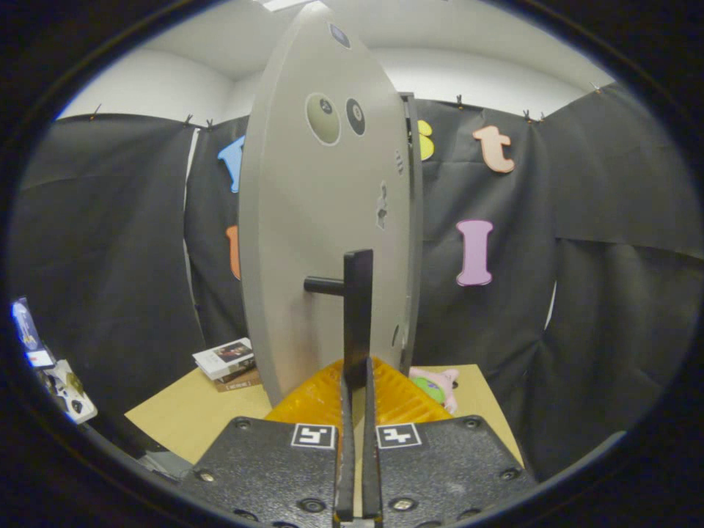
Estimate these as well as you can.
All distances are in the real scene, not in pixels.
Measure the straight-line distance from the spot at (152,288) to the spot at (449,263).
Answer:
1382 mm.
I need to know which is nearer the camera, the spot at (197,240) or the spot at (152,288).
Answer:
The spot at (152,288).
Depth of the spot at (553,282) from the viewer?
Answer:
834 mm.
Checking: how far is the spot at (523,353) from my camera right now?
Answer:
913 mm.
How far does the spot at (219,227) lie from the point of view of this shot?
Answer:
1059 mm.
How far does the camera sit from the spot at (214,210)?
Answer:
1063 mm.
